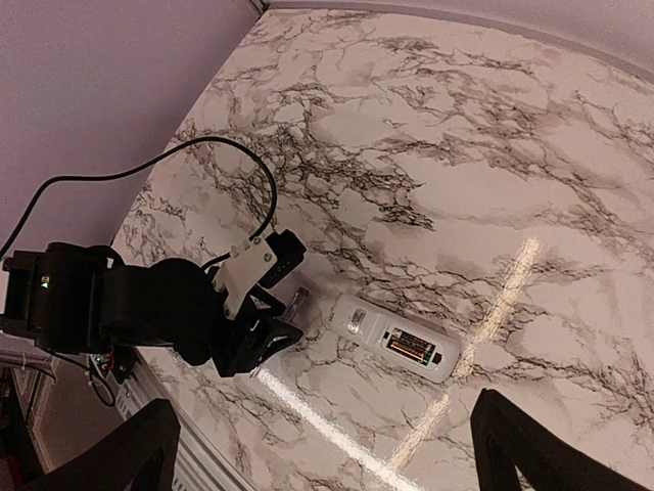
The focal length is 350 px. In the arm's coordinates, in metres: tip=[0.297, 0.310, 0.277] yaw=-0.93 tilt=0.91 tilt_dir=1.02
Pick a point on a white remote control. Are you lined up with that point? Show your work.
White remote control: pixel (425, 352)
Going straight down, the gripper lands at: (435, 379)
Error right in the image ≈ -0.008 m
Error up in the image ≈ 0.027 m
Image right, in the arm's axes = (cos(yaw), sin(yaw)) = (cos(-0.93), sin(-0.93)) = (0.598, -0.802)
Image up, in the arm's axes = (-sin(yaw), cos(yaw)) = (0.802, 0.598)
Move = error right * image right + error up * image up = -0.008 * (0.598, -0.802) + 0.027 * (0.802, 0.598) = (0.017, 0.023) m
Target = tip + move = (0.297, 0.310) + (0.017, 0.023) = (0.314, 0.333) m
Distance to move = sqrt(0.017^2 + 0.023^2) = 0.029 m
Lined up (within 0.02 m)? 0.029 >= 0.02, so no
